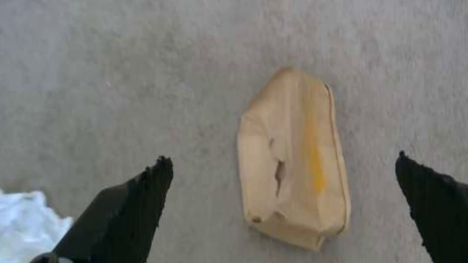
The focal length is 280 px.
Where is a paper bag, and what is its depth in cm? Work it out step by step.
Position in the image: (294, 156)
Endpoints: (238, 166), (342, 154)
Span in pixels = √((342 - 238)² + (166 - 154)²) = 105 px
Real span ≈ 12.6 cm
Depth = focal length × real span / span in pixels = 280 × 12.6 / 105 = 33.6 cm
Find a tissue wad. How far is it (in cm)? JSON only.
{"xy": [19, 225], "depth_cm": 29.5}
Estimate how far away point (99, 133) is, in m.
0.341
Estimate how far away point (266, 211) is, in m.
0.315
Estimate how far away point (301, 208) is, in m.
0.293
